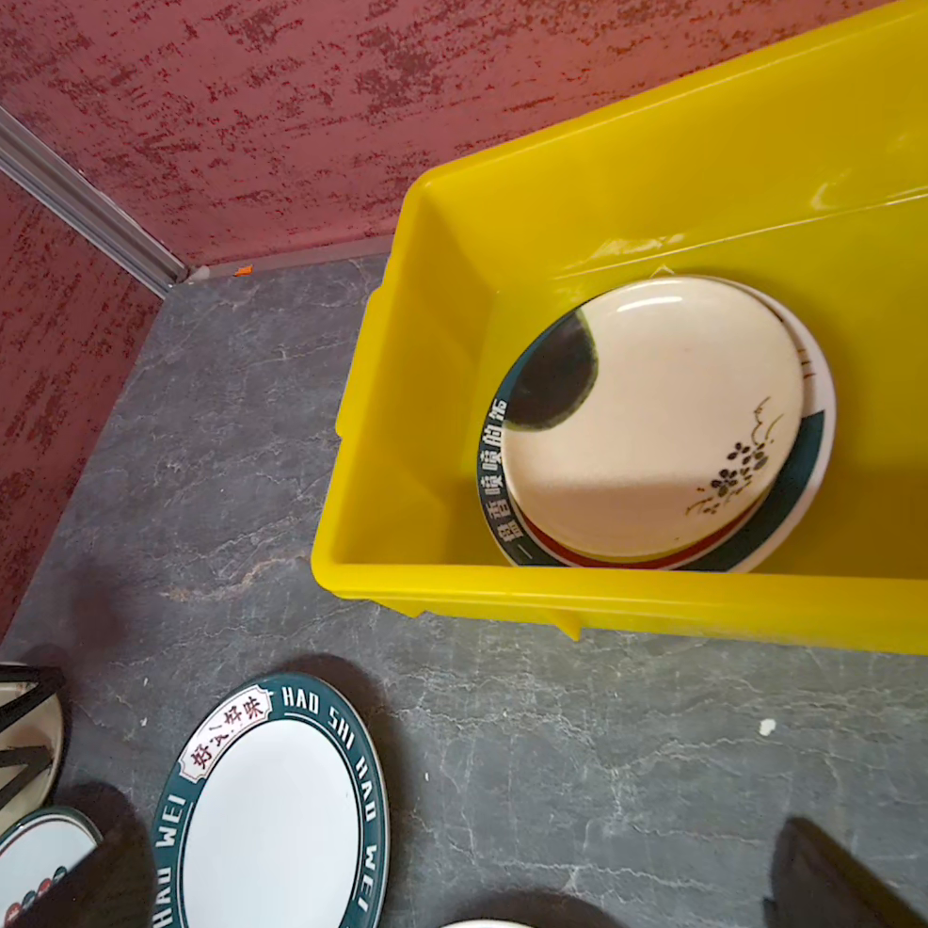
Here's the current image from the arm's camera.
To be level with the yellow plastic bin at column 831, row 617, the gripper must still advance 9.5 centimeters.
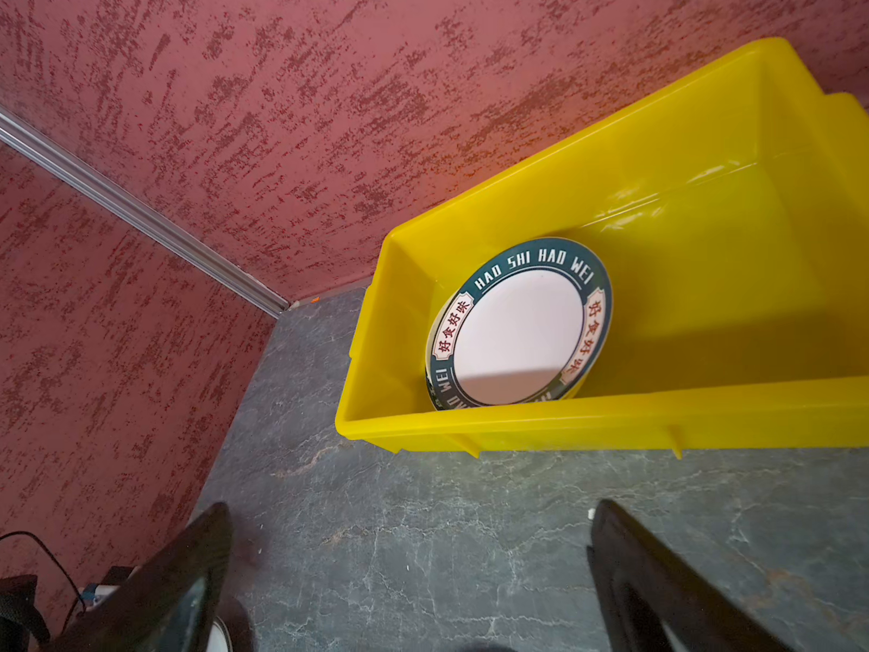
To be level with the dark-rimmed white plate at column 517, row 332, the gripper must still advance 23.1 centimeters.
